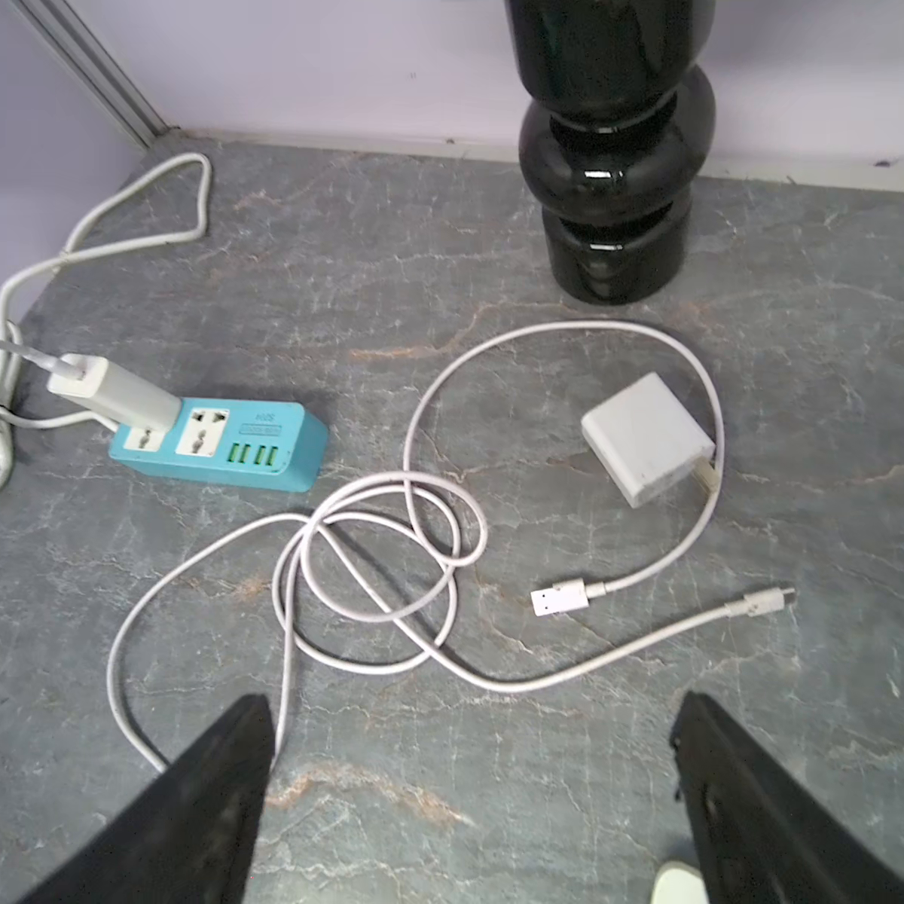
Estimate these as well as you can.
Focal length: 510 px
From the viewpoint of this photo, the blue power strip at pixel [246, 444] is 333 millimetres away.
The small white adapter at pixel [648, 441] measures 49 millimetres across.
